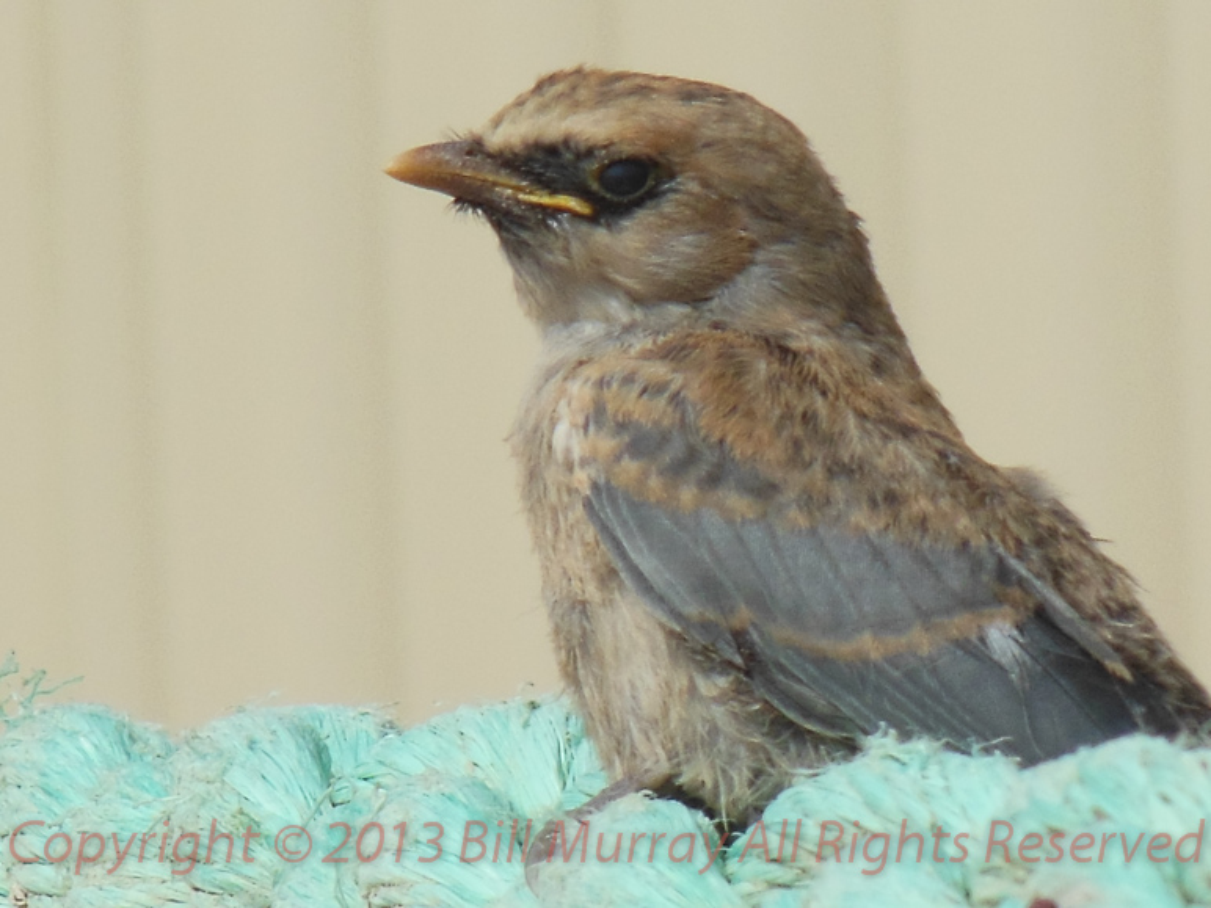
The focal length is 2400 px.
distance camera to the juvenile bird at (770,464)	21.9 centimetres.
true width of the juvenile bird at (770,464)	4.1 centimetres.
